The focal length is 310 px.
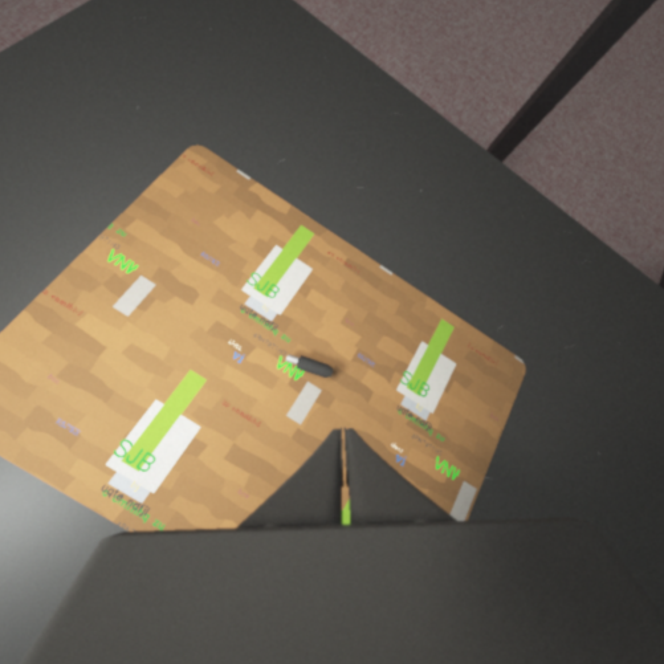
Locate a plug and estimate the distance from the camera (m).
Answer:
(310, 366), 0.335 m

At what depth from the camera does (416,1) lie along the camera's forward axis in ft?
5.614

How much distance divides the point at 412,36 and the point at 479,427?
2109mm

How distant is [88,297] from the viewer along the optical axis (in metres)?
0.324

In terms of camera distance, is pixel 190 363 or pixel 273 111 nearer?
pixel 190 363

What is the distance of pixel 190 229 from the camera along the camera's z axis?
35.9 centimetres

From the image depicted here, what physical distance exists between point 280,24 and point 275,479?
1.980 ft

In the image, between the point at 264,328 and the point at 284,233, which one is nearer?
the point at 264,328

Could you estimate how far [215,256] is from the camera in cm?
35.8

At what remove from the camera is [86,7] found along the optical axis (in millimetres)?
399

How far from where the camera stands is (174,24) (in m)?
0.418

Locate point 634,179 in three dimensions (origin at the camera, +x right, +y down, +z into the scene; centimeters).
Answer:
(168.9, -85.0, 172.9)

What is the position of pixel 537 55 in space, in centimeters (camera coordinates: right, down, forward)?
(119.2, -160.6, 180.8)

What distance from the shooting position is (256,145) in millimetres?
401

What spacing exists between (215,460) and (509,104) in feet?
7.193

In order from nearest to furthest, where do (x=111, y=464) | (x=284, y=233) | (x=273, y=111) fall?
(x=111, y=464) < (x=284, y=233) < (x=273, y=111)

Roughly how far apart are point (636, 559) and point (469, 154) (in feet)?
1.877

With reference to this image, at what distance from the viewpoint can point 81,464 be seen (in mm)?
291
